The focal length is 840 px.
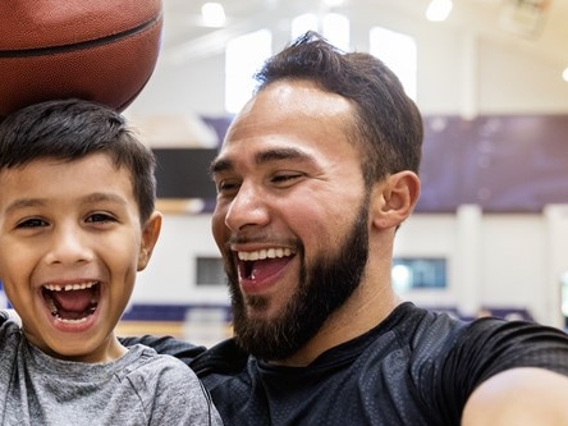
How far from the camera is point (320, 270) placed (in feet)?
4.27

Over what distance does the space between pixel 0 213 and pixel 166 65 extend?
11720 mm

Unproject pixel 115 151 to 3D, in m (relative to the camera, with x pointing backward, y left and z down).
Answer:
(-1.16, 0.24, -0.09)

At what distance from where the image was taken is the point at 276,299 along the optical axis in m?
1.30

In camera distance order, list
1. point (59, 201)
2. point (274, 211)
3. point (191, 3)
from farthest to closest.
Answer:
1. point (191, 3)
2. point (274, 211)
3. point (59, 201)

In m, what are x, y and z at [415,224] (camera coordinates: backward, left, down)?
(-12.22, -1.87, 0.16)

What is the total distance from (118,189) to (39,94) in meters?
0.21

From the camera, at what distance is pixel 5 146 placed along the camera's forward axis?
113cm

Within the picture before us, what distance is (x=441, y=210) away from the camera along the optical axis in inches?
479

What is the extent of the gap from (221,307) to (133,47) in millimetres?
11065

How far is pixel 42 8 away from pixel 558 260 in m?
11.6

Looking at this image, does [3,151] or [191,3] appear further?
[191,3]

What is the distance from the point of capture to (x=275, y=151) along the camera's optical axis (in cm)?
130

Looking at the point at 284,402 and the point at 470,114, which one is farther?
the point at 470,114

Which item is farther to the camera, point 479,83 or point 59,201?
point 479,83

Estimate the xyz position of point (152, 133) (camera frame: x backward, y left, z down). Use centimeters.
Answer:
(-1172, 184, -111)

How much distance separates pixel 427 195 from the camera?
39.7 ft

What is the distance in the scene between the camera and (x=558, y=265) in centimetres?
1201

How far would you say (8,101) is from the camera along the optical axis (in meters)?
1.23

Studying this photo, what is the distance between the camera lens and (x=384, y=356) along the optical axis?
3.96ft

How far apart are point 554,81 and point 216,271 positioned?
18.3ft

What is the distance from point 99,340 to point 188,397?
146mm

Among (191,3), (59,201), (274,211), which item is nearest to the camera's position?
(59,201)
